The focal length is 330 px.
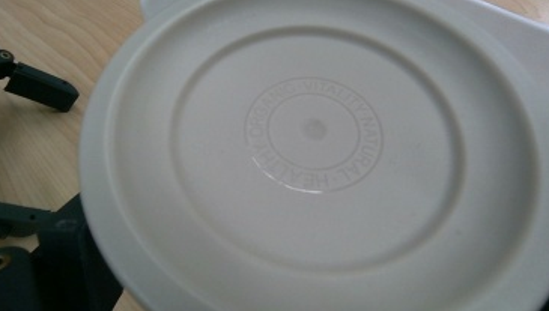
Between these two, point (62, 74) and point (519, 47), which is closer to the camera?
point (519, 47)

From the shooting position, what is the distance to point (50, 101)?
0.750 ft

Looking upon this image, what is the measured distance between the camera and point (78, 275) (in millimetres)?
61

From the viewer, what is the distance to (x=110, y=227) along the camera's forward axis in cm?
5.9

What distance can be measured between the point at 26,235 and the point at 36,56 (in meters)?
0.173

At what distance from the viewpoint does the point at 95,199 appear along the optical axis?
6.2 cm

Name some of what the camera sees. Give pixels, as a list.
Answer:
- round cream plate [321, 135]

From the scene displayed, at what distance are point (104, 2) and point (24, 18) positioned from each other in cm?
7.4

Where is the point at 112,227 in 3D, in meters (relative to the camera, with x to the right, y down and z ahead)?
(-0.030, 0.013, 0.059)

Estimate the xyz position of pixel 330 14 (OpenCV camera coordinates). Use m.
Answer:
(0.016, -0.040, 0.092)

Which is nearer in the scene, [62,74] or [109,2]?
[62,74]

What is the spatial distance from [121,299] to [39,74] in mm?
159

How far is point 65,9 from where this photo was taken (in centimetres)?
31.0

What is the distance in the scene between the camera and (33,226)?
0.565ft

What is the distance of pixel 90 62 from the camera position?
0.270 meters

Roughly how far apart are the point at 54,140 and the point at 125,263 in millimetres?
215

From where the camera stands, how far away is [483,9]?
17.9cm

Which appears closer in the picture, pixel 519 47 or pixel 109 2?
pixel 519 47
